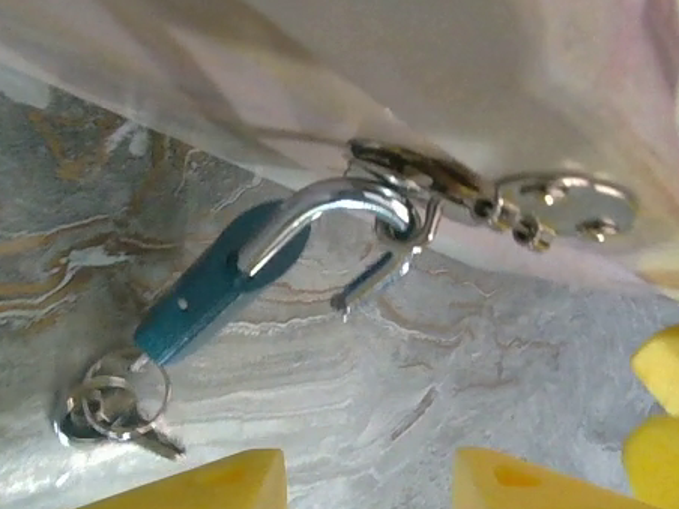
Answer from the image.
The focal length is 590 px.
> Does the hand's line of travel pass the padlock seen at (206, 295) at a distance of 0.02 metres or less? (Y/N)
N
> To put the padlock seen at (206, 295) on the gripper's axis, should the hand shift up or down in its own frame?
up
